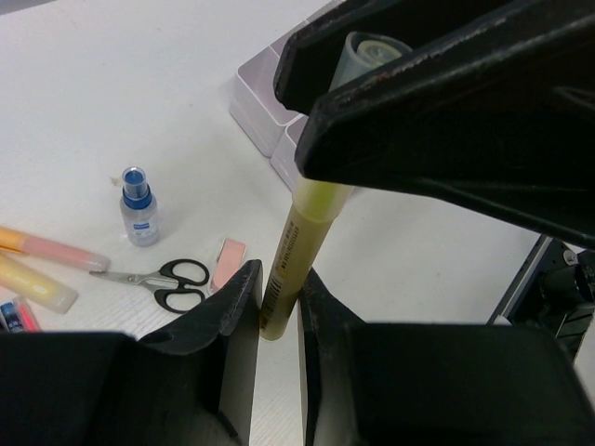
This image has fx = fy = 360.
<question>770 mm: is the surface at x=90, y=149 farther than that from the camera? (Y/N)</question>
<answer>N.</answer>
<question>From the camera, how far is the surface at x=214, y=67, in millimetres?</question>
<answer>506 mm.</answer>
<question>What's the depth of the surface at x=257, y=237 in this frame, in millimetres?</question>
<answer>434 mm.</answer>
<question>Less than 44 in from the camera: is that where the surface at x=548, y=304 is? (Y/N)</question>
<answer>Y.</answer>
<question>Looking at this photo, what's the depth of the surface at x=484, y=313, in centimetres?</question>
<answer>50.0 cm.</answer>
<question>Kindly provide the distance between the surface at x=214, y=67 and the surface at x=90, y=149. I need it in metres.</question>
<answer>0.206 m.</answer>
